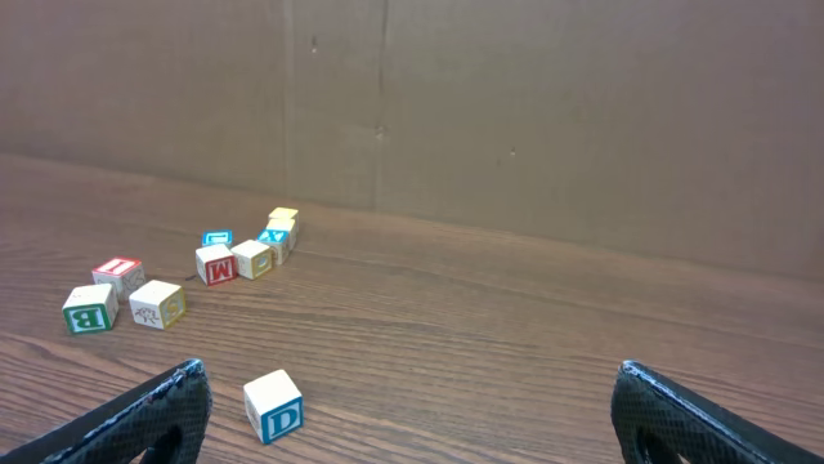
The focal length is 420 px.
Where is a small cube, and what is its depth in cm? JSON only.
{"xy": [273, 397], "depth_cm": 27.8}
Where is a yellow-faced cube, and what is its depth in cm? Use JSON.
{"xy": [252, 253], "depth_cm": 44.4}
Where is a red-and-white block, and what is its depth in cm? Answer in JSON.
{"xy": [215, 257], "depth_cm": 43.1}
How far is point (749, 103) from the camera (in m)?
0.493
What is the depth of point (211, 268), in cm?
43.0
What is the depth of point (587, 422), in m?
0.317
